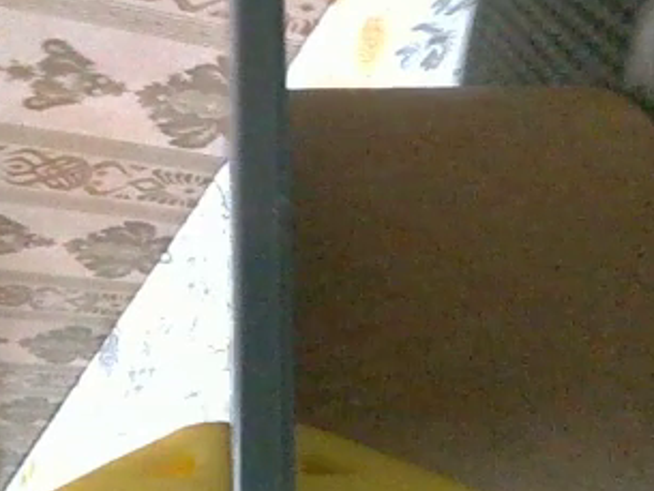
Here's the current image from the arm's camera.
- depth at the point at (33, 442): 30.5 inches
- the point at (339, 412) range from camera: 4.9 inches
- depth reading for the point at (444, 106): 5.9 inches
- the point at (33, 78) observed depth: 13.6 inches
